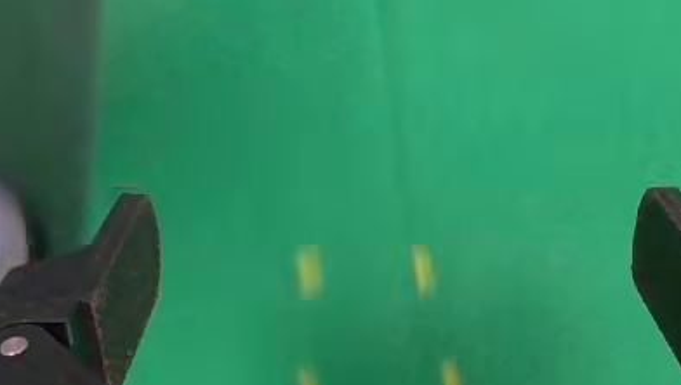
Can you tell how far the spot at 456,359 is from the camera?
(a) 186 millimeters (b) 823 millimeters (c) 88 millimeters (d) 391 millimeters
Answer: d
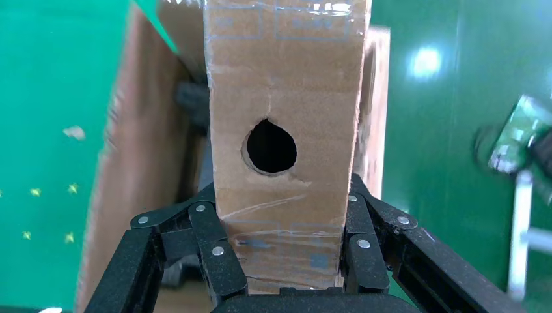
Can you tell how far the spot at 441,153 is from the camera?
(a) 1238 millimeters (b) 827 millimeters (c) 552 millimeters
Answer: c
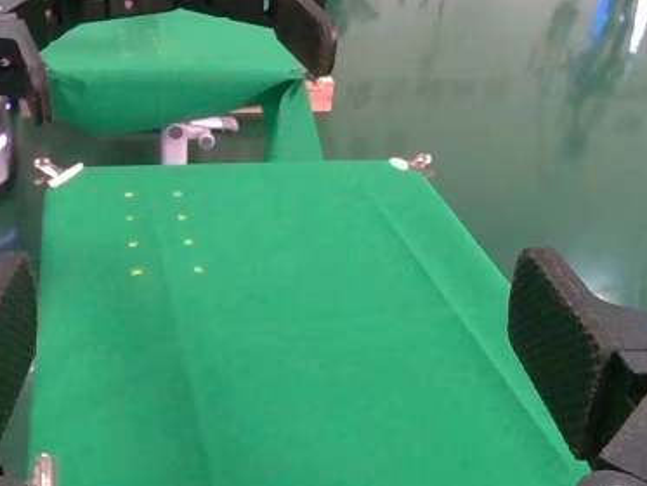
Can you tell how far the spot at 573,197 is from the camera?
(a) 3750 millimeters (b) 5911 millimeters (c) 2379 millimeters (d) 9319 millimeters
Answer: c
